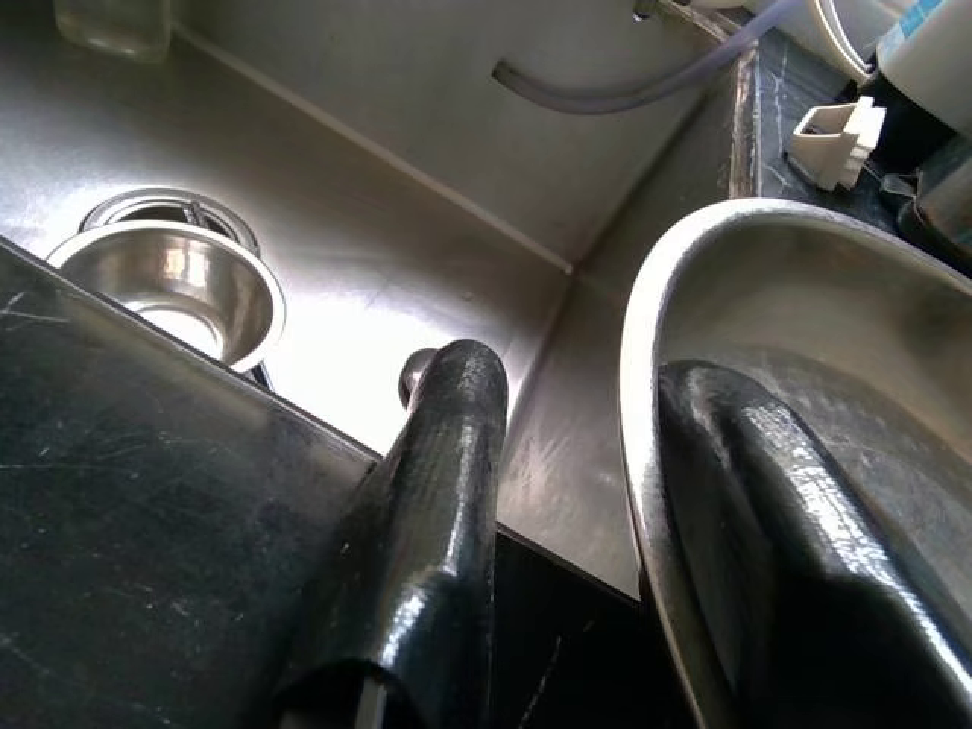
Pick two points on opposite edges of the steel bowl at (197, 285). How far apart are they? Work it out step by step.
Real size: about 12.1 cm
Edges: (94, 229), (279, 330)
Size in the image = sqrt((279 - 94)^2 + (330 - 229)^2) = 211 px
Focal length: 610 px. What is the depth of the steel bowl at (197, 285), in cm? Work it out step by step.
Distance = focal length * real size / size in the image = 610 * 12.1 / 211 = 35.0 cm
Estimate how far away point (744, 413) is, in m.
0.072
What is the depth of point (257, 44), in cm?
53.2
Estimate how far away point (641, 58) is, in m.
0.434
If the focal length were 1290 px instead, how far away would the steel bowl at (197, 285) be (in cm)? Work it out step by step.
Distance = focal length * real size / size in the image = 1290 * 12.1 / 211 = 74.0 cm
